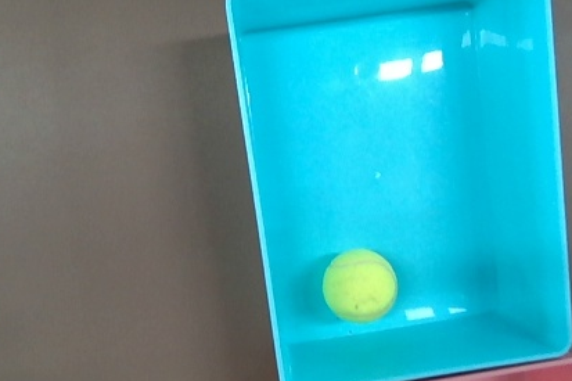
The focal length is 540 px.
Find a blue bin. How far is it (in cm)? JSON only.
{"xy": [396, 81], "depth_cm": 50.1}
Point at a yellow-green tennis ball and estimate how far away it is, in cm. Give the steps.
Position in the image: (360, 284)
Opposite edges: (323, 286), (396, 286)
Span in pixels = 396 - 323 = 73 px
True span ~ 6.3 cm
Depth = focal length * true span / span in pixels = 540 * 6.3 / 73 = 46.6 cm
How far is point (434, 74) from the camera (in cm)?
50.2
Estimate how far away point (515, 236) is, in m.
0.481
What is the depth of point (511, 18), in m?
0.443
